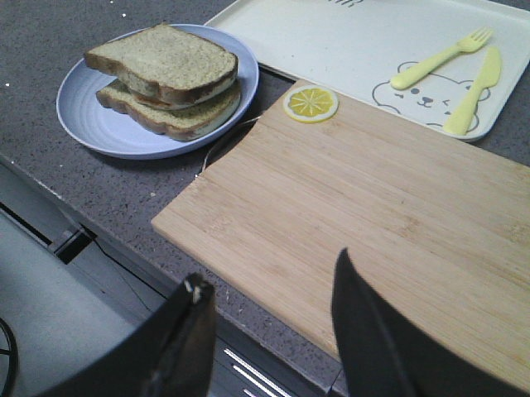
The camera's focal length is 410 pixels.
Give me the position of the bread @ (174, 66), taking the gripper's closed fingertip point as the reference, in inches along the camera axes (x right, y down, z forward). (-3.6, -6.1, 11.8)
